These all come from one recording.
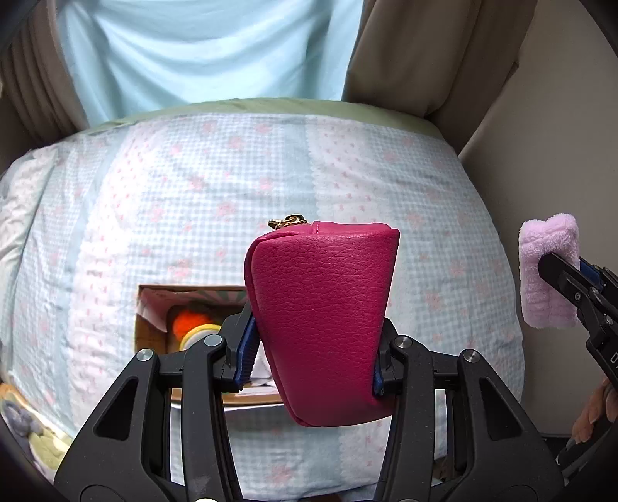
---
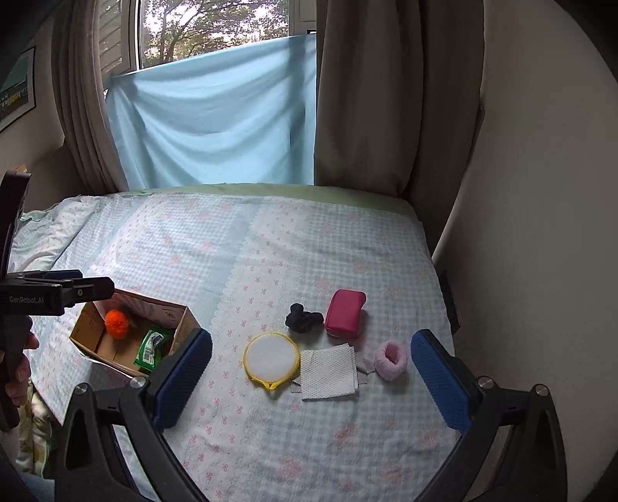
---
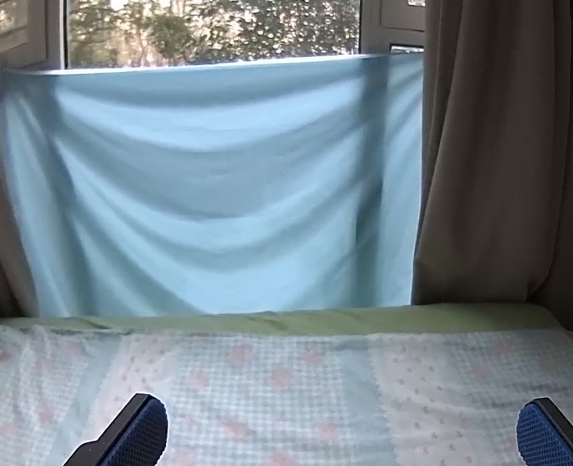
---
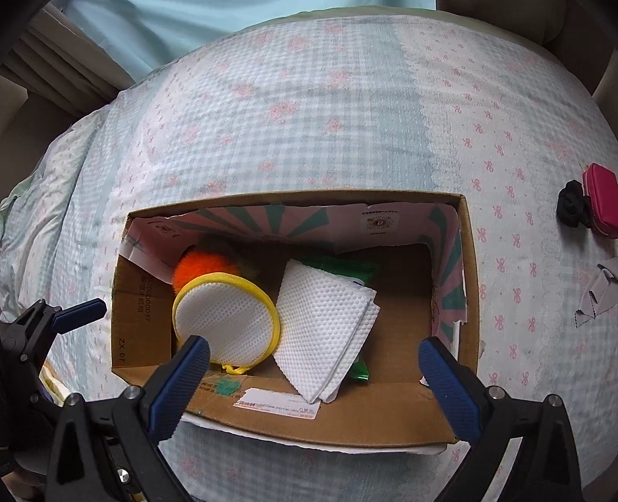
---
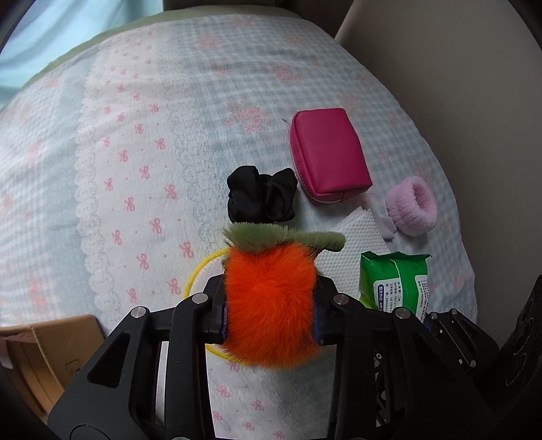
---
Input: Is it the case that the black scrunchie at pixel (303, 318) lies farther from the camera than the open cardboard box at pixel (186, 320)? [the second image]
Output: yes
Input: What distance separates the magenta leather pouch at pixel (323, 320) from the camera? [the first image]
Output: 7.9 centimeters
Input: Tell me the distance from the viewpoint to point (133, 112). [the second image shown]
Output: 84.9 centimeters
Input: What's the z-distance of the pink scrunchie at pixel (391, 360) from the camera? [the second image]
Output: 40.2 centimeters
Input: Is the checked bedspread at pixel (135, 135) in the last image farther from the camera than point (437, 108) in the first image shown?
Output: no
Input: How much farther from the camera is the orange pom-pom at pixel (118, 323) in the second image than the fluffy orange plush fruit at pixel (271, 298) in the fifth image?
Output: 32.7 centimeters
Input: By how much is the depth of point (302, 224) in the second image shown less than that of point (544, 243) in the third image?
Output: 21.7 centimeters
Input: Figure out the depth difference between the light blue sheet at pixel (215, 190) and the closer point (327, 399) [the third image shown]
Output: 39.1 centimeters
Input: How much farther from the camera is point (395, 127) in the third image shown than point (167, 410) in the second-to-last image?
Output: 102.5 centimeters
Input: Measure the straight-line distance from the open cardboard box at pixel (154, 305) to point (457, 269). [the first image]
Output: 64.1 centimeters
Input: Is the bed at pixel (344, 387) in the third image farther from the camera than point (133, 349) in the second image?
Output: yes
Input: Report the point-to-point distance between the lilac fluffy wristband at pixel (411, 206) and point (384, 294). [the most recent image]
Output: 13.1 centimeters
